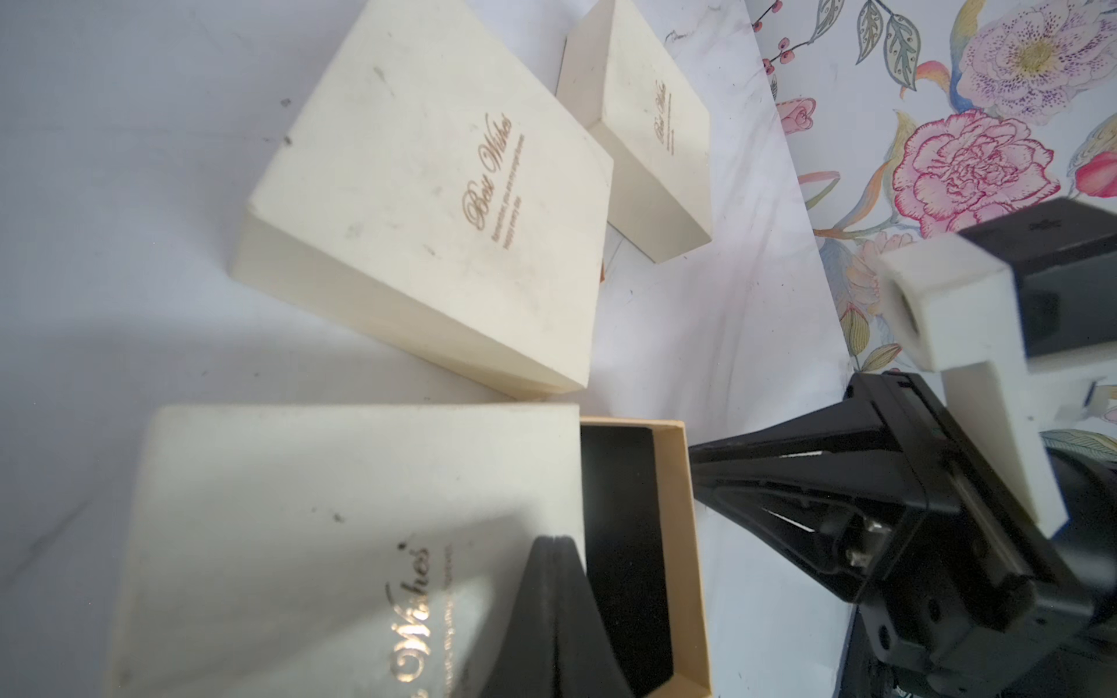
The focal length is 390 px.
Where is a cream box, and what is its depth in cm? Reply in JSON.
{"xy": [428, 205], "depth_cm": 9.5}
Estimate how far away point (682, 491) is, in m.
0.145
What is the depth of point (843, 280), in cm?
58.1
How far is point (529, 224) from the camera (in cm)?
11.7
